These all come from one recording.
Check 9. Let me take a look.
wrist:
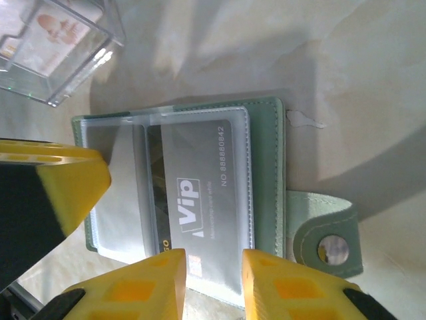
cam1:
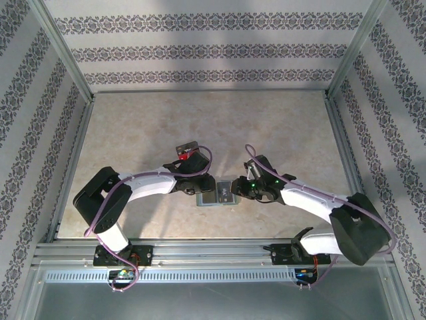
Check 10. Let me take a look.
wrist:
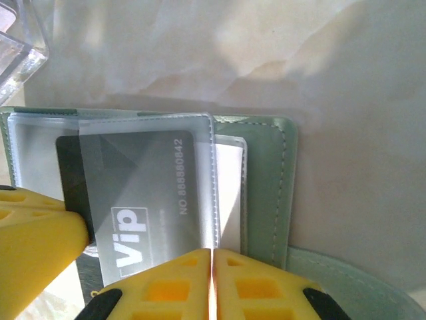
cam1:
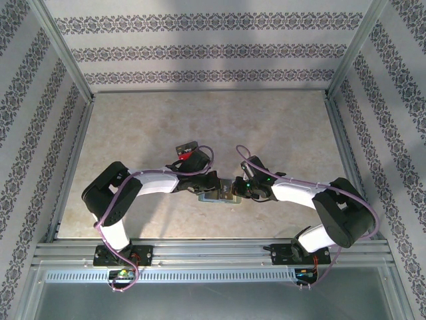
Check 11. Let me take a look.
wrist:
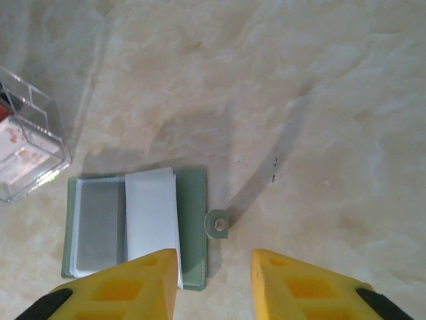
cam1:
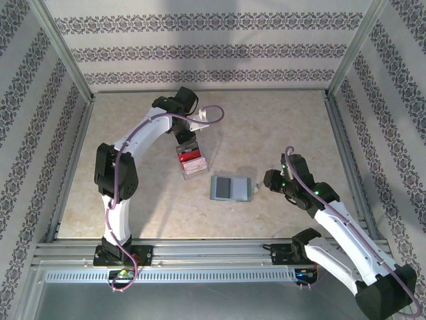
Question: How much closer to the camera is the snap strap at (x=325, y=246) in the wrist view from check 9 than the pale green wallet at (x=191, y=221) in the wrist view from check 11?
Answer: 13.0 centimetres

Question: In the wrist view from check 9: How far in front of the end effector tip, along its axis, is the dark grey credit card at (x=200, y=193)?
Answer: about 4.2 centimetres

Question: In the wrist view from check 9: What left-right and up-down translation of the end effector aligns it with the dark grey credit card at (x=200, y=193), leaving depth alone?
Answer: 0.7 centimetres left, then 0.2 centimetres up

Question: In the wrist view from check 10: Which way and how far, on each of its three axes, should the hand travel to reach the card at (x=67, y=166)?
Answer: 5.6 centimetres left, then 2.8 centimetres up, then 2.1 centimetres forward

